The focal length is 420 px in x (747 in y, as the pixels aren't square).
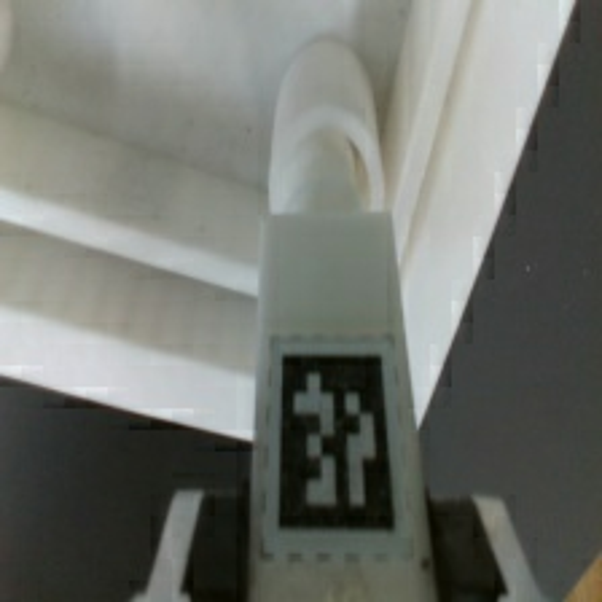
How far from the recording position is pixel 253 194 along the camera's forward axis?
152 mm

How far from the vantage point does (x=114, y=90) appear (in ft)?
0.46

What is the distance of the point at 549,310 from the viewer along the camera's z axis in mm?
177

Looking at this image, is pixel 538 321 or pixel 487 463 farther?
pixel 487 463

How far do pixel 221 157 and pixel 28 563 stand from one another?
0.21m

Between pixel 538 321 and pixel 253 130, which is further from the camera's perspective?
pixel 538 321

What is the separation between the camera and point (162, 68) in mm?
138

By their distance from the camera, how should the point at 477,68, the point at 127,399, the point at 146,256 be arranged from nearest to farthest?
the point at 477,68 < the point at 146,256 < the point at 127,399

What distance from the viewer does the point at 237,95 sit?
0.463ft

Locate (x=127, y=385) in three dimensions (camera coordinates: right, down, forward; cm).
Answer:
(-6.4, 1.8, 15.4)

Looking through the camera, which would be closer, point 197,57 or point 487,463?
point 197,57

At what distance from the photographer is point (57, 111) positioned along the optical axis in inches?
5.63

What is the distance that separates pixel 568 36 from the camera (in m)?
0.14

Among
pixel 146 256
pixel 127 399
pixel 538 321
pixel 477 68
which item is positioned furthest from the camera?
pixel 538 321

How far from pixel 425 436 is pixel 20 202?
17.3cm

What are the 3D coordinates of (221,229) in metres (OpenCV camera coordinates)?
(-0.028, -0.012, 0.140)

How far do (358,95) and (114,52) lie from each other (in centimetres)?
7.9

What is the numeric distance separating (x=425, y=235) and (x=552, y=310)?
0.270 ft

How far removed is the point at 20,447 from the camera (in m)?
0.21

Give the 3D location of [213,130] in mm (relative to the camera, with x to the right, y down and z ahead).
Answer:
(-31, -32, 145)

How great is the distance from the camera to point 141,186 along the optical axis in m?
0.14

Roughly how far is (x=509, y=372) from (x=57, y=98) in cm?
18.9

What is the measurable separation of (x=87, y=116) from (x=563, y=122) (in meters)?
0.16
